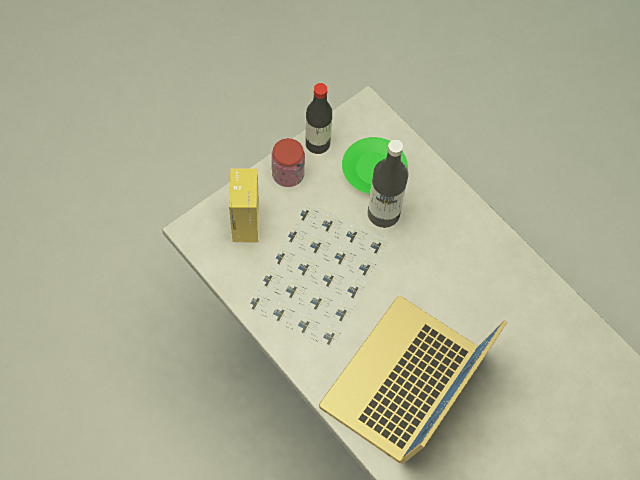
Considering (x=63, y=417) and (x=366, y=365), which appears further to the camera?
(x=63, y=417)

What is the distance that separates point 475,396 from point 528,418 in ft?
0.39

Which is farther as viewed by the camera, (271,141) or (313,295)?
(271,141)

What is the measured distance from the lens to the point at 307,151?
2.54m

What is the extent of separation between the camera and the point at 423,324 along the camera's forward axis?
92.27 inches

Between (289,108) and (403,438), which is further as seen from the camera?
(289,108)

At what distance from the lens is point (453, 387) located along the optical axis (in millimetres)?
2191

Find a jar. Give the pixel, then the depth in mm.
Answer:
(288, 162), 2403 mm

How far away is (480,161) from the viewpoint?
3.38 metres

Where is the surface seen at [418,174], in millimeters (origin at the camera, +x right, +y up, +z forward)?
(232, 154, 2521)

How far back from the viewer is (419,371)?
7.530 feet

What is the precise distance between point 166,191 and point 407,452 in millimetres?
1422

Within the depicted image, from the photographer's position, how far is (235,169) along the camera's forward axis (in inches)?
91.13

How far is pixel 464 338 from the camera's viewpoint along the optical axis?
233.2 centimetres

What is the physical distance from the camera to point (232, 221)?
91.96 inches

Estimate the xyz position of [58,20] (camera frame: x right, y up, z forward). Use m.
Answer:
(-0.870, 0.730, 3.566)

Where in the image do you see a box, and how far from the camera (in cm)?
(244, 205), 227.7 cm

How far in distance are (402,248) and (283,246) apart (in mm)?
270

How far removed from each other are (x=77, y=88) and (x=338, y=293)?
147.9cm
